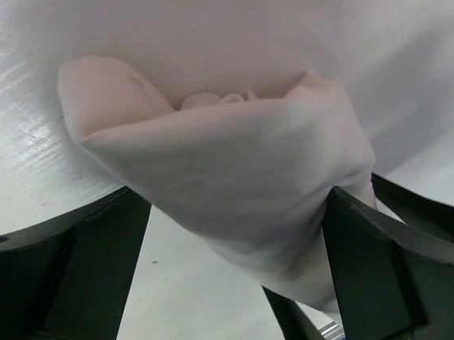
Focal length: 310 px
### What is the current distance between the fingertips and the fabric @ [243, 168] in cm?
3.3 centimetres

